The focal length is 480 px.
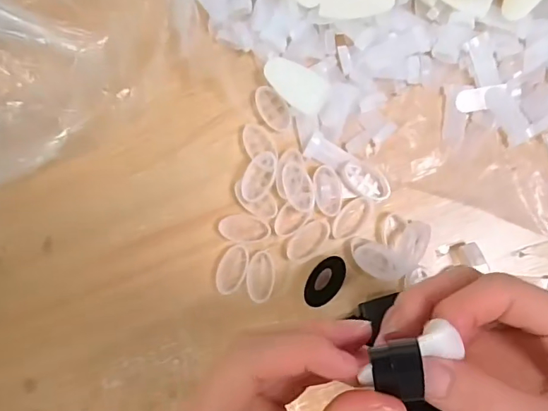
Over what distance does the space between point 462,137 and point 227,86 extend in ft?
0.514

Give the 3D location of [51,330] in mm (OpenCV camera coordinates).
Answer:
(-147, 83, 311)

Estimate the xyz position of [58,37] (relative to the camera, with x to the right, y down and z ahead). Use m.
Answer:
(-0.120, -0.093, 0.272)

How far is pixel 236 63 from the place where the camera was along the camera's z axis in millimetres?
320

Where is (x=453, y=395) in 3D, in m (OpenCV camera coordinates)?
(0.065, 0.069, 0.168)

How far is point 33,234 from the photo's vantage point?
0.311 metres

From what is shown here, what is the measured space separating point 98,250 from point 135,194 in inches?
1.83

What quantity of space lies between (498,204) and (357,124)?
0.104 metres

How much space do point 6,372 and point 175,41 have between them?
237 mm

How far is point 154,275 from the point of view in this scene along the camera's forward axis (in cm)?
31.4

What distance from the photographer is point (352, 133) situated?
311 millimetres

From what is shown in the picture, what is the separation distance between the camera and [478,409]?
0.543 feet

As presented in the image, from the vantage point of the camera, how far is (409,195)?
309mm

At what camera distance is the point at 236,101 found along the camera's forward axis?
12.54 inches

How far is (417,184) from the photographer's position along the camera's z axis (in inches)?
12.19

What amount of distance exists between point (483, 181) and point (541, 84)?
7.3cm

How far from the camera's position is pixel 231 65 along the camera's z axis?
0.320m

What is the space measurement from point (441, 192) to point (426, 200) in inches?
0.41
